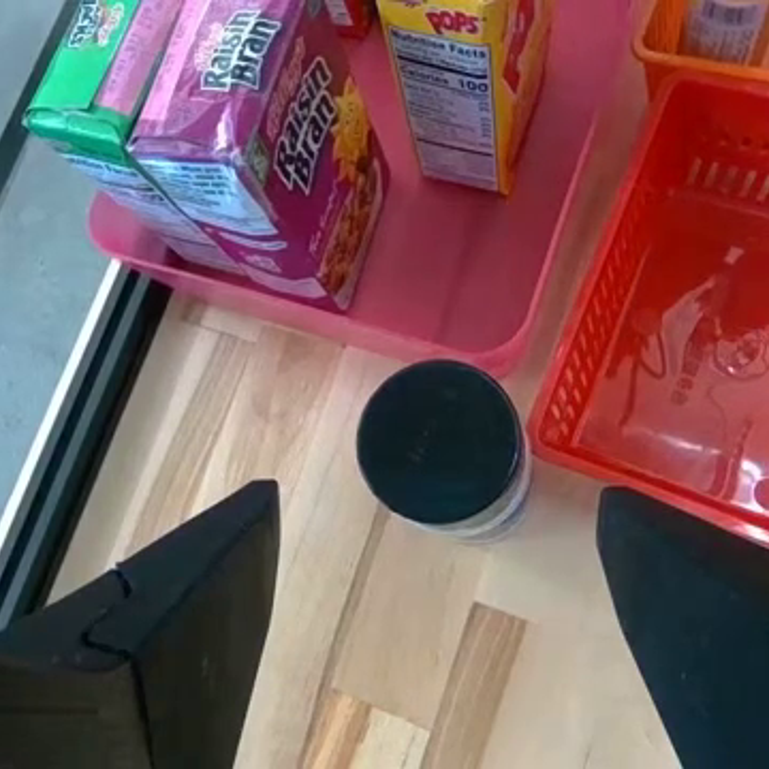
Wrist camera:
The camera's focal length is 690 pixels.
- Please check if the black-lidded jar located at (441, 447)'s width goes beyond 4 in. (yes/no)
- no
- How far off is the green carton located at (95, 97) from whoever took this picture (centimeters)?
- approx. 21.8 cm
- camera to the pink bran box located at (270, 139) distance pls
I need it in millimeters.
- approx. 217 mm
